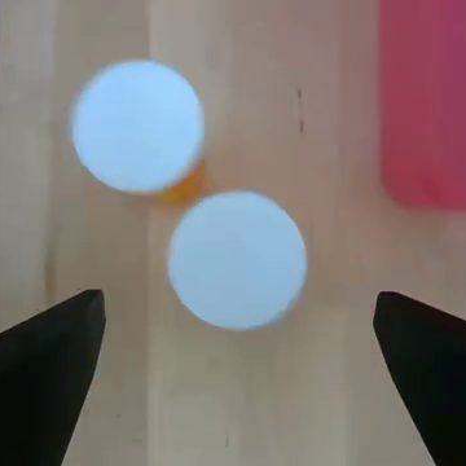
Edge to edge, the white cap located at (237,254) spans 4.4 centimetres.
Measured from the camera, the white cap located at (237,254) is 13.6 centimetres away.
